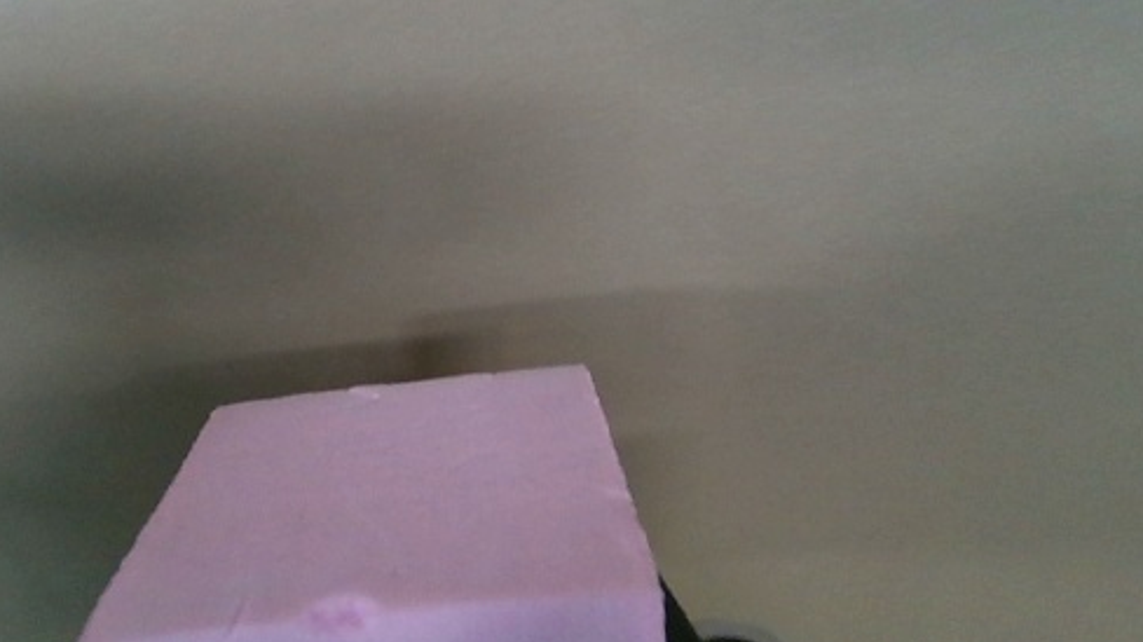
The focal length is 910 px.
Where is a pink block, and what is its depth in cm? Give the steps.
Pixel: (380, 584)
Opposite edges: (115, 576), (654, 576)
Span in the image = 654 - 115 = 539 px
True span ≈ 6.0 cm
Depth = focal length × true span / span in the image = 910 × 6.0 / 539 = 10.1 cm
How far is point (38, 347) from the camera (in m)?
0.20
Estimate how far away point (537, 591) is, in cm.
9.1
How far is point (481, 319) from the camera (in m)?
0.20
